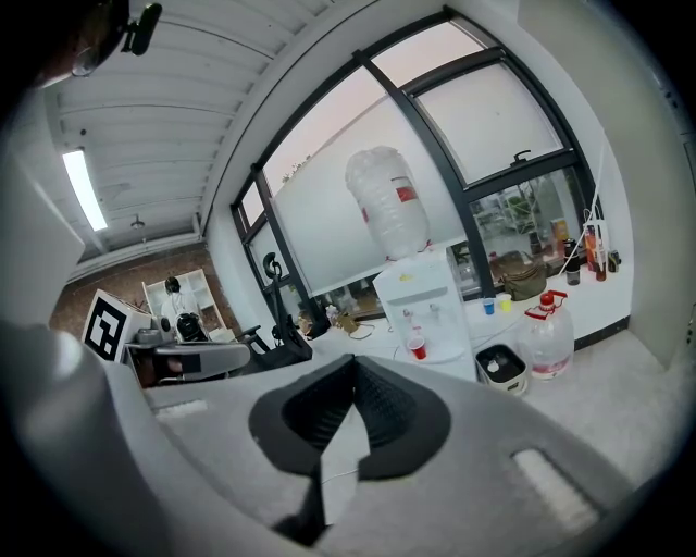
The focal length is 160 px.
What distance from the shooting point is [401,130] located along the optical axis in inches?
35.90

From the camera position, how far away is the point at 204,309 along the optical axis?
2.390 metres

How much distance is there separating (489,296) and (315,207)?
1.597 metres

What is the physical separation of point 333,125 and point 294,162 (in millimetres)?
575

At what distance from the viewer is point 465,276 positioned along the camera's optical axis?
1.019 m

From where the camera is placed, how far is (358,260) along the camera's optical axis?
4.687 ft

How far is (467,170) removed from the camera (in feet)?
2.586

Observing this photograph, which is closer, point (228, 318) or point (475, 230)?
point (475, 230)

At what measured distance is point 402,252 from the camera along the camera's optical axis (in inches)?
25.35

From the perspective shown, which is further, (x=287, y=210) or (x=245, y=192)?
(x=245, y=192)

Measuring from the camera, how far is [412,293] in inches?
23.26

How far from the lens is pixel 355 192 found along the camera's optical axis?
2.159 feet

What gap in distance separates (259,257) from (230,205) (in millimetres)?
1100

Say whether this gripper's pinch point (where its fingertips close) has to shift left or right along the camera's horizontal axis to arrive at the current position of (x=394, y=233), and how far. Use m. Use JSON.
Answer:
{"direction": "right", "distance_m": 0.176}

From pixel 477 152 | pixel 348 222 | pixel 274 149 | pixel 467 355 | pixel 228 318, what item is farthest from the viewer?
pixel 228 318

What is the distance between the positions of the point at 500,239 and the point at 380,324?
1067 mm

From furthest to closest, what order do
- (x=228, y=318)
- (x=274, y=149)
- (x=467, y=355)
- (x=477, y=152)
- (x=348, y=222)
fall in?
(x=228, y=318) > (x=274, y=149) > (x=348, y=222) > (x=477, y=152) > (x=467, y=355)

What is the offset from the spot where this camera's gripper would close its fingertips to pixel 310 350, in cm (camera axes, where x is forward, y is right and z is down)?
(106.8, -30.1, 53.3)

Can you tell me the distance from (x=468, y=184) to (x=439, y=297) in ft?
2.556

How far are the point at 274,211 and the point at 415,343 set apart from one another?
1942 millimetres

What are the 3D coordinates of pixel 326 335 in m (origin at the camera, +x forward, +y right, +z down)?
(1.545, -0.234, 0.599)

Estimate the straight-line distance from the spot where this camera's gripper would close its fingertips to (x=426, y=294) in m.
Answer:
0.572

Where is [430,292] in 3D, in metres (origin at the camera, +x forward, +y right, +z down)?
(0.582, 0.299, 0.066)

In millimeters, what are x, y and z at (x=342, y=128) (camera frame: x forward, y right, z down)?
(1116, -73, -1228)

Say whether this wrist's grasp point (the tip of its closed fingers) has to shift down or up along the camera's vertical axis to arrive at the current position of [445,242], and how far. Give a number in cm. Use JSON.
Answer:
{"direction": "up", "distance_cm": 27.1}

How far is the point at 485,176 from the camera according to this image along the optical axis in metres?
0.739
